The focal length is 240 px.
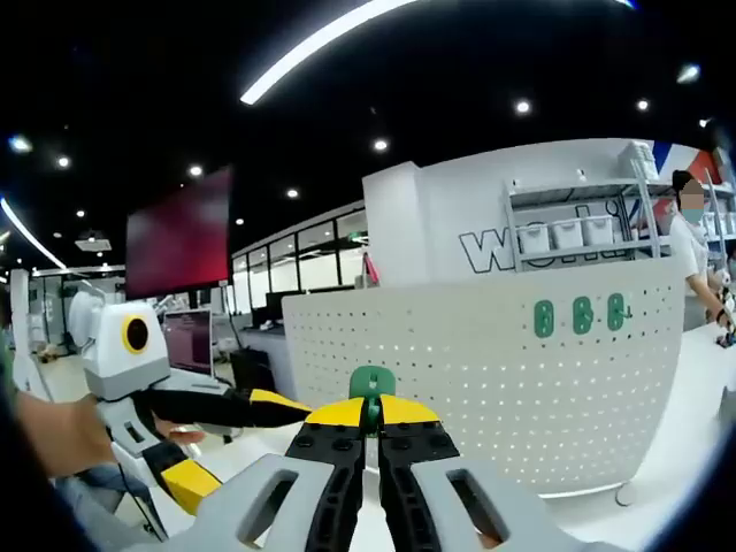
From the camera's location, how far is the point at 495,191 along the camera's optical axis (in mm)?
2332

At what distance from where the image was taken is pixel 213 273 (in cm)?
55.6

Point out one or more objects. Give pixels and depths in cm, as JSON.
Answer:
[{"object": "small green hook assembly", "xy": [372, 382], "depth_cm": 12.3}]

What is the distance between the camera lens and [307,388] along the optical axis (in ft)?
1.536

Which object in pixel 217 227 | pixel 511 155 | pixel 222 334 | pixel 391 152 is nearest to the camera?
pixel 217 227

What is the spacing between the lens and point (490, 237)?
7.875 ft

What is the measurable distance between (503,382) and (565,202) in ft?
8.770

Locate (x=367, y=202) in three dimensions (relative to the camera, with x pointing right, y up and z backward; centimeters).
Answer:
(-5.5, 102.0, -293.6)

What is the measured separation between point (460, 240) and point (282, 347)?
2.204 meters

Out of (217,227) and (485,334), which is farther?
(217,227)

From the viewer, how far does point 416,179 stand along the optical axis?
2662 mm

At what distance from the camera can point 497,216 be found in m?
2.344

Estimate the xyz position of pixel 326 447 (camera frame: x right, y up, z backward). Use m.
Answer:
(-0.014, -0.051, -0.062)

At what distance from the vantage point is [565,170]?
6.060ft

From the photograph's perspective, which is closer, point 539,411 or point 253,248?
point 539,411

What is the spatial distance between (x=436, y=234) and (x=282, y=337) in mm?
2030

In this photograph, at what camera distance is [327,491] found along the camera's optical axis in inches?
1.67

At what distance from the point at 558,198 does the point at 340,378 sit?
2.546 metres
